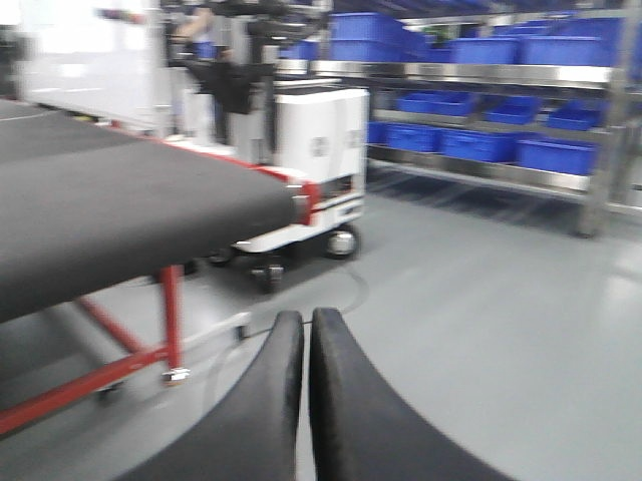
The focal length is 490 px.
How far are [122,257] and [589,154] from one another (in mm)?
2626

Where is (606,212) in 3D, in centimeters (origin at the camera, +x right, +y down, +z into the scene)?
(163.1, -3.2, 278.5)

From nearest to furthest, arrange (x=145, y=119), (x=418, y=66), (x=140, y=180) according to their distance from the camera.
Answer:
(x=140, y=180)
(x=145, y=119)
(x=418, y=66)

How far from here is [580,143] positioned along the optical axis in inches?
110.05

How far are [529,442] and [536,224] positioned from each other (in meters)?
1.883

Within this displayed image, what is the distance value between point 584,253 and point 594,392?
4.014ft

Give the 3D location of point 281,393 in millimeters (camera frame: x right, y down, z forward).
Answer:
(-5, 28, 80)

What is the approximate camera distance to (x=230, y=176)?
1033mm

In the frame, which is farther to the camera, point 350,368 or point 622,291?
point 622,291

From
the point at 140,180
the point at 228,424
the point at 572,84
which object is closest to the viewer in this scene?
the point at 228,424

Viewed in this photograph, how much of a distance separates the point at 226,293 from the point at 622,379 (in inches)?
59.80

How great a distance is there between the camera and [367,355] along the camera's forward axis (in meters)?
1.759

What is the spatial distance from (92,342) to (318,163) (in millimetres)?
1155

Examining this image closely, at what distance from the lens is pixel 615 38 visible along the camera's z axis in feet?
8.546

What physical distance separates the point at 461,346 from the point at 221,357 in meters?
0.865

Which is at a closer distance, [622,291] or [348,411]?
[348,411]

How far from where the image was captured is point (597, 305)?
209.3cm

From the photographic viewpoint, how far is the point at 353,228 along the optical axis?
253.6 cm

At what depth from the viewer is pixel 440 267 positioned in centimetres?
246.2

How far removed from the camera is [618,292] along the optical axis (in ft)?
7.222

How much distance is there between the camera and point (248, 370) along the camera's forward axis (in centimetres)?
8.6

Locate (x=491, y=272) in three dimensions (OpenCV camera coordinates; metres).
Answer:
(0.857, 0.256, 2.393)
